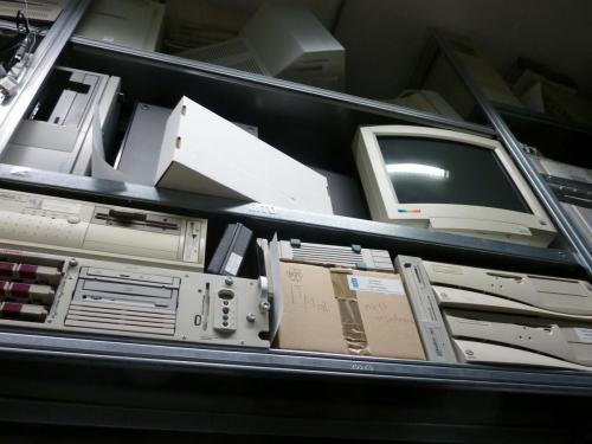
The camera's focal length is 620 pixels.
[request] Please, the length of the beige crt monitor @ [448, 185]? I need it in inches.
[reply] Taking its longest dimension, the beige crt monitor @ [448, 185] measures about 16.0 in.
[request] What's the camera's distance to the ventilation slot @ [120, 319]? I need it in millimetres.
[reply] Relative to the camera, the ventilation slot @ [120, 319] sits at a depth of 785 mm.
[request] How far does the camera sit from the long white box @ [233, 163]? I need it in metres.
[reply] The long white box @ [233, 163] is at a depth of 0.976 m.
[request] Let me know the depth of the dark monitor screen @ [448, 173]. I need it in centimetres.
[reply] From the lens, the dark monitor screen @ [448, 173] is about 118.2 cm away.
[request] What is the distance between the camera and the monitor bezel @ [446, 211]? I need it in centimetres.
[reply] In camera coordinates, the monitor bezel @ [446, 211] has a depth of 108.2 cm.
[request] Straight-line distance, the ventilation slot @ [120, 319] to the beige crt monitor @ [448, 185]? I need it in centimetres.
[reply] Taking depth into account, the ventilation slot @ [120, 319] and the beige crt monitor @ [448, 185] are 65.1 cm apart.
